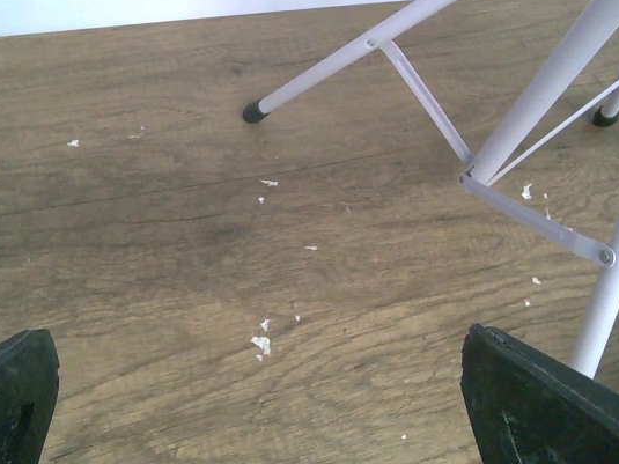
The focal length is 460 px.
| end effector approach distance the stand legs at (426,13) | 0.22 m. |
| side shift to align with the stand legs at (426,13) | Right 0.10 m. |
